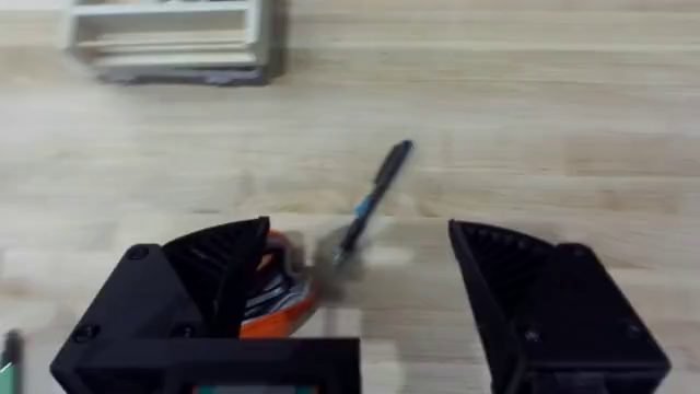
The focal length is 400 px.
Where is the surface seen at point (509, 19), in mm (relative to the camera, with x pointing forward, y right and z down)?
(436, 168, -187)

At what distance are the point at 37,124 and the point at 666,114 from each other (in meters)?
0.672

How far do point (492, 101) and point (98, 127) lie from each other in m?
0.427

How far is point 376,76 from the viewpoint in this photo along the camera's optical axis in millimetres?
433

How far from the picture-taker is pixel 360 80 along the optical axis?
1.420 feet

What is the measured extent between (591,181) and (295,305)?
312 millimetres

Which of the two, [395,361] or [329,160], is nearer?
[395,361]

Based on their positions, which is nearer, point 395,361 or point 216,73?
point 395,361

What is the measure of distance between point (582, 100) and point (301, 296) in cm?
34.6

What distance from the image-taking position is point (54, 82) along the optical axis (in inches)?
17.82

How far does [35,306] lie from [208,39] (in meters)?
0.320

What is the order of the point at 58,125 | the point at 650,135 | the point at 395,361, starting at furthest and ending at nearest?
the point at 58,125, the point at 650,135, the point at 395,361

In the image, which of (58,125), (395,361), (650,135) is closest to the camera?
(395,361)

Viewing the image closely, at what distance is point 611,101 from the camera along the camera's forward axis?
414mm

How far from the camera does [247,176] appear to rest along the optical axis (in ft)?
1.375

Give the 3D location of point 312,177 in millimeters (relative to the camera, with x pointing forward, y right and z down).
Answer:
(415, -44, -14)

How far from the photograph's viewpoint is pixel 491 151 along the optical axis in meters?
0.411

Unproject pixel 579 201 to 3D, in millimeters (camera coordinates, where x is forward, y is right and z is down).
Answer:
(398, 223, 11)

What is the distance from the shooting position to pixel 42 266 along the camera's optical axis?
41.1cm

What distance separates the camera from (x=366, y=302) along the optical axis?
389mm

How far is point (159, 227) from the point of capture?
0.413m

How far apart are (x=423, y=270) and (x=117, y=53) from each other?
37.6 centimetres

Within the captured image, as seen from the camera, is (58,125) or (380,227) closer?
(380,227)
